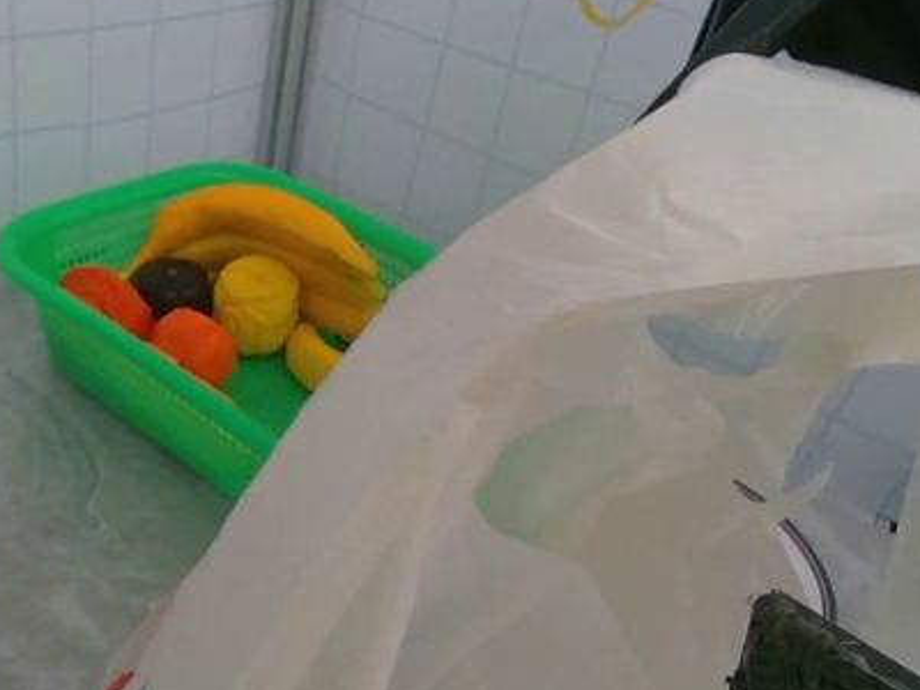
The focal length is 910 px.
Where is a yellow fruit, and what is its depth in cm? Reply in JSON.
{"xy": [258, 290], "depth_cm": 65.8}
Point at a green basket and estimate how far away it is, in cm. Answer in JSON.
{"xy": [212, 433], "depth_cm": 52.2}
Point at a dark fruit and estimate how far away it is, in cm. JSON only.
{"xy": [171, 284], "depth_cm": 65.7}
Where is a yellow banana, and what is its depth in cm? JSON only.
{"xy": [254, 210], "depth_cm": 67.1}
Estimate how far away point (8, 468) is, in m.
0.559
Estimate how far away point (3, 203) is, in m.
0.715
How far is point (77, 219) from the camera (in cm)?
64.9
